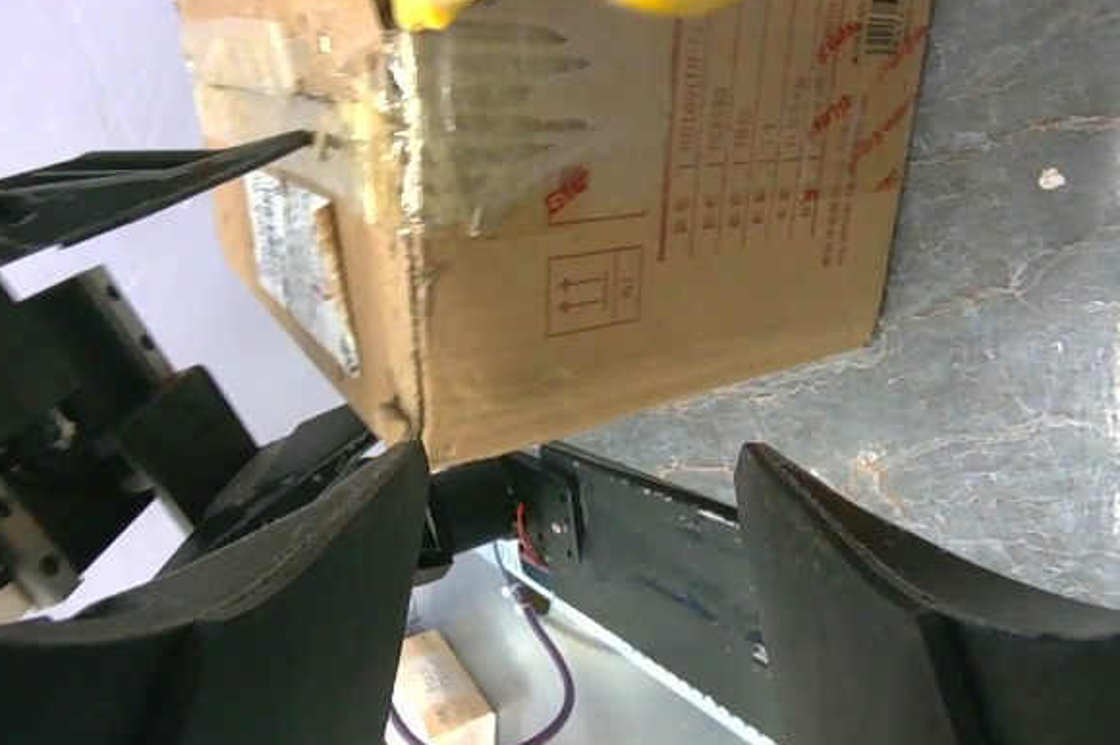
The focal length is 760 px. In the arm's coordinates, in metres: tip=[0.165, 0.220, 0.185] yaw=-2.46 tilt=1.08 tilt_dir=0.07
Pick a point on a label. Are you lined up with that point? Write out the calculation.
Label: pixel (296, 251)
Going straight down, the gripper lands at: (1038, 313)
Error right in the image ≈ -0.157 m
Error up in the image ≈ 0.016 m
Image right, in the arm's axes = (cos(yaw), sin(yaw)) = (cos(-2.46), sin(-2.46)) = (-0.777, -0.630)
Image up, in the arm's axes = (-sin(yaw), cos(yaw)) = (0.630, -0.777)
Move = error right · image right + error up · image up = -0.157 · (-0.777, -0.630) + 0.016 · (0.630, -0.777) = (0.132, 0.086) m
Goal = tip + move = (0.165, 0.220) + (0.132, 0.086) = (0.297, 0.306) m
Length of the move = √(0.132² + 0.086²) = 0.158 m
Lined up (within 0.02 m)? 0.158 ≥ 0.02, so no
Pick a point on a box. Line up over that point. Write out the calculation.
Box: pixel (566, 213)
Going straight down, the gripper lands at: (1038, 313)
Error right in the image ≈ -0.044 m
Error up in the image ≈ 0.040 m
Image right, in the arm's axes = (cos(yaw), sin(yaw)) = (cos(-2.46), sin(-2.46)) = (-0.777, -0.630)
Image up, in the arm's axes = (-sin(yaw), cos(yaw)) = (0.630, -0.777)
Move = error right · image right + error up · image up = -0.044 · (-0.777, -0.630) + 0.040 · (0.630, -0.777) = (0.059, -0.003) m
Goal = tip + move = (0.165, 0.220) + (0.059, -0.003) = (0.224, 0.217) m
Length of the move = √(0.059² + (-0.003)²) = 0.059 m
Lined up before moving (within 0.02 m)? 0.059 ≥ 0.02, so no
